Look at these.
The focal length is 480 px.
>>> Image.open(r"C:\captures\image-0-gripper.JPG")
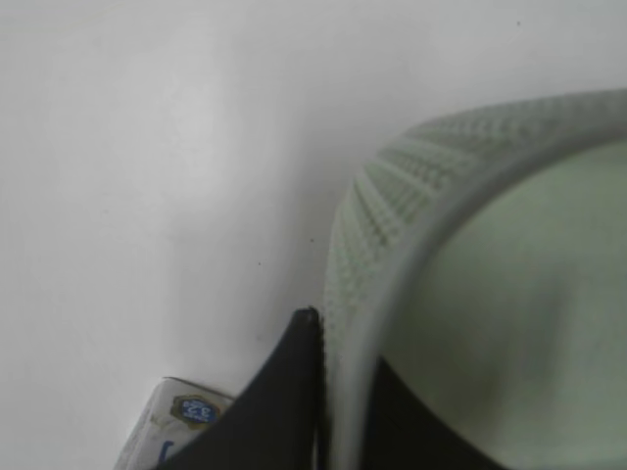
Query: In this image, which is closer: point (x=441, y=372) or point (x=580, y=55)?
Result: The nearer one is point (x=441, y=372).
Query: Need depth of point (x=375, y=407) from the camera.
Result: The camera is 77mm from point (x=375, y=407).
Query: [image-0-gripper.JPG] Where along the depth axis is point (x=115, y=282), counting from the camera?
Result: Around 212mm.
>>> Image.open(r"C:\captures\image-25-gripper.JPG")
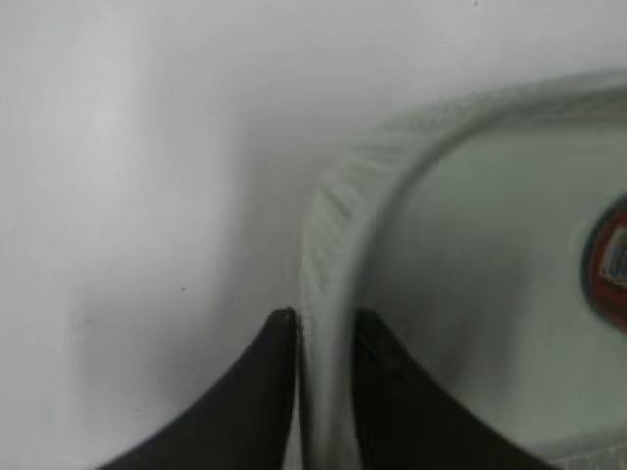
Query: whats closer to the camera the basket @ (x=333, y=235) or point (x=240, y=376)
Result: Going with point (x=240, y=376).
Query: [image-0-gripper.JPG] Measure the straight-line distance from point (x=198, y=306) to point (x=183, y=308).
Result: Around 7mm, point to point.
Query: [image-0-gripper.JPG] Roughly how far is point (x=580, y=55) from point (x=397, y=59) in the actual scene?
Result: The distance is about 82mm.
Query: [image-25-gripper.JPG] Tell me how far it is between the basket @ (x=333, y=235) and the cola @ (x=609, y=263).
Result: 100mm or so.
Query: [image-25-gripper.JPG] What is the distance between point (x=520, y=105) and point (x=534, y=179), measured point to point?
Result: They're about 25mm apart.
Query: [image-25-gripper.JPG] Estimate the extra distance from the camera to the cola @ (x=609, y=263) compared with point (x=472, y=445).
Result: I'd say 106mm.
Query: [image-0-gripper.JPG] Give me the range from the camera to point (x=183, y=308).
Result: It's about 218mm away.
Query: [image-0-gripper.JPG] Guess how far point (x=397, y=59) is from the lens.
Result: That's 206mm.
